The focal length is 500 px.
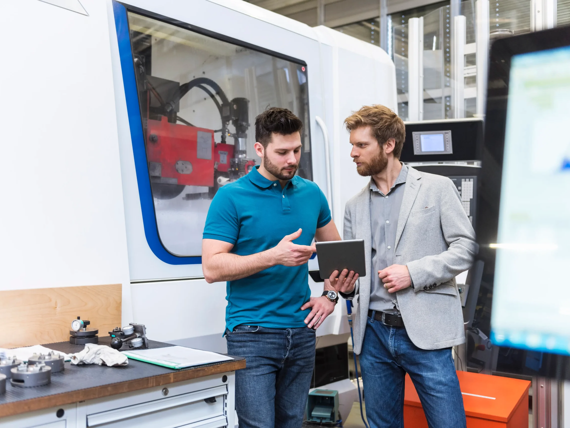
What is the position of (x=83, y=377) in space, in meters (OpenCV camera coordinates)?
(-0.52, 0.42, 1.30)

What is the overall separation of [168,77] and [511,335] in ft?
6.84

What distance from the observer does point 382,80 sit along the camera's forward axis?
10.8 ft

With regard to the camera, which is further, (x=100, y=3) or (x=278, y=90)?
(x=278, y=90)

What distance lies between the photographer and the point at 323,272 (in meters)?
1.69

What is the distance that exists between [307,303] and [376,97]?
1.81 m

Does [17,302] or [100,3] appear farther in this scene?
[100,3]

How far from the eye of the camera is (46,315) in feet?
5.52

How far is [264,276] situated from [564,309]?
1524 mm

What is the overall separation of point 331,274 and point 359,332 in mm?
272

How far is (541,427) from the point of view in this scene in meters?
2.53

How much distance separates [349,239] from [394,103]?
1731mm

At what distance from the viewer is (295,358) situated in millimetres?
1841

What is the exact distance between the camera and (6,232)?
1597 mm

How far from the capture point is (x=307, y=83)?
2776mm

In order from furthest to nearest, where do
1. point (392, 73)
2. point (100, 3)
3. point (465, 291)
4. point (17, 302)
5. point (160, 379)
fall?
point (392, 73) > point (465, 291) > point (100, 3) > point (17, 302) > point (160, 379)

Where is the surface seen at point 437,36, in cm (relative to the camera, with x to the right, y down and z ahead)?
(104, -121, 342)

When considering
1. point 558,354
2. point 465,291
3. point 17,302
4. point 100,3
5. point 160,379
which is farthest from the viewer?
point 465,291

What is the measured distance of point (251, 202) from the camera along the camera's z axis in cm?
182

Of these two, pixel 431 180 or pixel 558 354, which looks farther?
pixel 431 180

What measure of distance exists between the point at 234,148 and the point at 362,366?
1182 mm

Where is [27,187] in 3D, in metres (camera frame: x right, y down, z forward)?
(-0.84, -0.09, 1.66)

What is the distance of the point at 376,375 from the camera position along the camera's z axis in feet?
5.97
